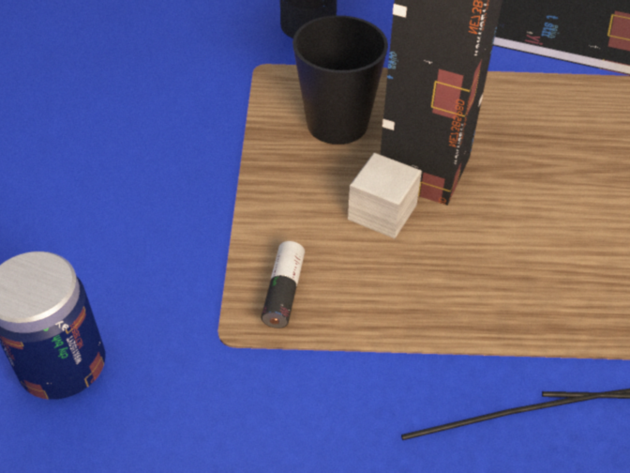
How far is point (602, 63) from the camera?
2.735 ft

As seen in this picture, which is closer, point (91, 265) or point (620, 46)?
point (91, 265)

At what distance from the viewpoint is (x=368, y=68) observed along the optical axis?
26.93 inches

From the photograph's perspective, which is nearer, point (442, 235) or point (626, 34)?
point (442, 235)

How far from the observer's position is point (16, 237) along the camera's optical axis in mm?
682

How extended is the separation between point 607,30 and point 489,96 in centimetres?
17.0

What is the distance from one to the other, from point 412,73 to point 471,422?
261 millimetres

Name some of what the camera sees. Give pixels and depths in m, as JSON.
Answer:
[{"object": "cup", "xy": [338, 91], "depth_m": 0.696}, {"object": "block", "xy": [383, 195], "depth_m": 0.652}, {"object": "battery", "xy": [283, 285], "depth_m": 0.622}, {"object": "jar", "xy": [45, 325], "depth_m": 0.519}]

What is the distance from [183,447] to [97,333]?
0.099 meters

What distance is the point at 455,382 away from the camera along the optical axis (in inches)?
23.39

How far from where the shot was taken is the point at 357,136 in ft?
2.477

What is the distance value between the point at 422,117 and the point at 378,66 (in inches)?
2.92

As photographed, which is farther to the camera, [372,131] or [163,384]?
[372,131]

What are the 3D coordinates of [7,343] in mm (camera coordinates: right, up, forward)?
(-197, -69, 530)

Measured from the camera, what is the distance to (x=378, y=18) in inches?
35.11

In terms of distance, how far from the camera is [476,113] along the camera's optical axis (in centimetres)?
69.1

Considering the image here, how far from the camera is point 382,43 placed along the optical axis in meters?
0.714

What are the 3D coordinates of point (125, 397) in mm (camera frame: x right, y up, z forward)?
(-135, -114, 585)
